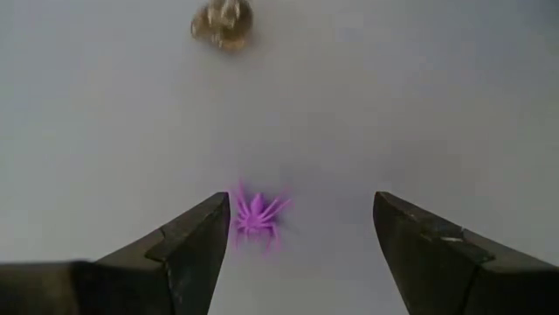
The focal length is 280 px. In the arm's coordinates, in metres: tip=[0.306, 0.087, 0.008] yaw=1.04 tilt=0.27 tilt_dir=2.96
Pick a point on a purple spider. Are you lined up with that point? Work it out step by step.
Purple spider: at (255, 220)
Spot straight below the gripper: (304, 195)
Gap right in the image ≈ -0.021 m
Gap up in the image ≈ -0.011 m
Image right, in the arm's axes = (cos(yaw), sin(yaw)) = (cos(1.04), sin(1.04)) = (0.506, 0.862)
Image up, in the arm's axes = (-sin(yaw), cos(yaw)) = (-0.862, 0.506)
Move = gap right · image right + gap up · image up = -0.021 · (0.506, 0.862) + (-0.011) · (-0.862, 0.506) = (-0.001, -0.024) m
Target = tip + move = (0.306, 0.087) + (-0.001, -0.024) = (0.305, 0.063) m
Distance to move = √((-0.001)² + (-0.024)²) = 0.024 m
Lined up (within 0.02 m)? 0.024 ≥ 0.02, so no
